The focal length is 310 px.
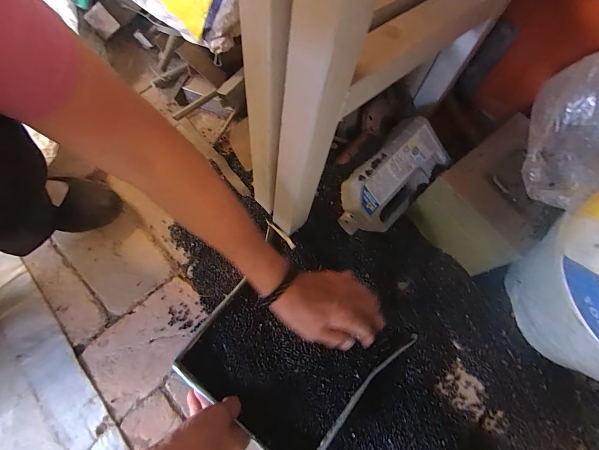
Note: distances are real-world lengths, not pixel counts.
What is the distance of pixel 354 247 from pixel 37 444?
0.500m

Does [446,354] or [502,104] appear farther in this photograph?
[502,104]

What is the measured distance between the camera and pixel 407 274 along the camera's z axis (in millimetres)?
501

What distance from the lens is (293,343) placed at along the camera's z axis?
421 millimetres

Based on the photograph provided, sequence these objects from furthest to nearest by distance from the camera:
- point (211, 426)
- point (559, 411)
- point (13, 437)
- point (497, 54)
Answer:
point (497, 54) → point (559, 411) → point (13, 437) → point (211, 426)

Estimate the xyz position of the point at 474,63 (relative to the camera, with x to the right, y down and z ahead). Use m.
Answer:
(0.331, -0.305, 0.582)

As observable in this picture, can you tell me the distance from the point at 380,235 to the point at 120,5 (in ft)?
2.140

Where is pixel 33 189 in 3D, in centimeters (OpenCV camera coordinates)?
(-39.9, -5.3, 46.3)

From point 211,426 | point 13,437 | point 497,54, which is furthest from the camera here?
point 497,54

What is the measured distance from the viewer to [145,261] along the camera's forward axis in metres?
0.491

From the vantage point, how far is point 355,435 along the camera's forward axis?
418mm

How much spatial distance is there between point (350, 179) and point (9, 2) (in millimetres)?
399

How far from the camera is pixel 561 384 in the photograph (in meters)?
0.444

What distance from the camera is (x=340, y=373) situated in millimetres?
409

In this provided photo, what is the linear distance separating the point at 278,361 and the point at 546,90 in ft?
1.624

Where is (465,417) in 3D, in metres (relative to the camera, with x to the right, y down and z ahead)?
(0.231, 0.267, 0.428)

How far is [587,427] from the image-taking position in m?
0.428

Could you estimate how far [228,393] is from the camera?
1.257 feet

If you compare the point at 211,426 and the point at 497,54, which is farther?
the point at 497,54

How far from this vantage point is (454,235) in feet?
1.560

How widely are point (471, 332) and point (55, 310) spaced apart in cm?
62.3

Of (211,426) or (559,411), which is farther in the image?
(559,411)

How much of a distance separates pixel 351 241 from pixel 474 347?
0.784 ft
